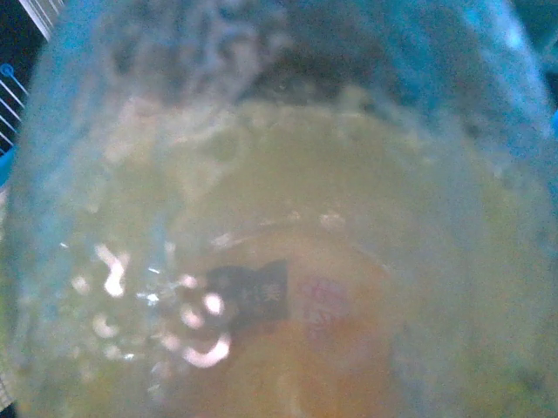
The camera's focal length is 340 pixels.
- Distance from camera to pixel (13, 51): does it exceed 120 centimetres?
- No.
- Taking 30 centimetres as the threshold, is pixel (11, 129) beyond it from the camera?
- Yes.
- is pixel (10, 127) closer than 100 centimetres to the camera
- Yes.
